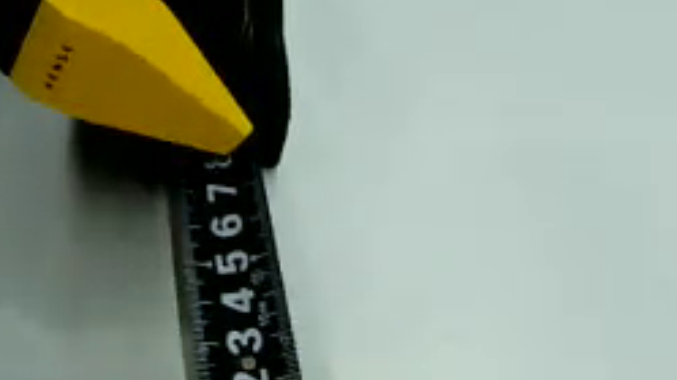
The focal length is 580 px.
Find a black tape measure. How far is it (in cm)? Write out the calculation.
Position in the image: (243, 362)
Opposite edges: (186, 326), (287, 306)
Span in the image = √((287 − 186)² + (326 − 306)²) = 103 px
True span ≈ 2.2 cm
Distance from the camera = focal length × true span / span in the image = 580 × 2.2 / 103 = 12.4 cm
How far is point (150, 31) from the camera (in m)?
0.119
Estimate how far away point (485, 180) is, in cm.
16.3
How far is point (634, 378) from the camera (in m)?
0.124
